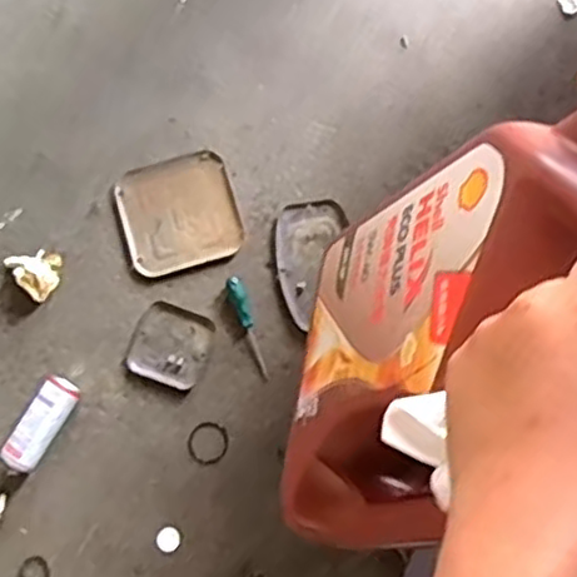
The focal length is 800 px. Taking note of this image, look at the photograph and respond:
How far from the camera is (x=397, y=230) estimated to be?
508mm

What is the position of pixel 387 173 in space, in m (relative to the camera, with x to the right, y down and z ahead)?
(0.190, -0.221, 1.529)

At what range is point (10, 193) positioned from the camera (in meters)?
1.509

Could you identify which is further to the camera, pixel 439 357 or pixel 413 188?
pixel 413 188

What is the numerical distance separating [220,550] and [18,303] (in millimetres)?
568

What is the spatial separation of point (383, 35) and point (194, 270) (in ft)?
1.956

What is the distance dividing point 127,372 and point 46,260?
0.255 meters

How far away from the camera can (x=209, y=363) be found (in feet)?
4.742

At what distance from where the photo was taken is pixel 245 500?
4.659 ft

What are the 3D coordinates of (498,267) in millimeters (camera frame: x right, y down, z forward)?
(107, -11, 405)

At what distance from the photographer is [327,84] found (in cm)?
155.5

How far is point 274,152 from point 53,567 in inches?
33.21

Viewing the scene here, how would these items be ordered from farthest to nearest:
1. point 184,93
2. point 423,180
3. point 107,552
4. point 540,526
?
point 184,93, point 107,552, point 423,180, point 540,526

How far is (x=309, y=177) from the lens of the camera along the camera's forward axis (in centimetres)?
152.5

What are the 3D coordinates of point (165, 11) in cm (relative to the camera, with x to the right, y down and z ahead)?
(-25.2, -56.9, 163.0)

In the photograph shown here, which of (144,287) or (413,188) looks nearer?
(413,188)

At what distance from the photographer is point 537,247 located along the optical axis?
1.293 feet

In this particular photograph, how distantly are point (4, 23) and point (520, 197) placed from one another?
1443 millimetres

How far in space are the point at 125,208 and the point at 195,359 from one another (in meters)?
0.313

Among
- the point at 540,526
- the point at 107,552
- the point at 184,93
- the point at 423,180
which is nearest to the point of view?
the point at 540,526

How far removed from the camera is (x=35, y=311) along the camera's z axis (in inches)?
57.27

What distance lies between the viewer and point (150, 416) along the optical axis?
1427 millimetres
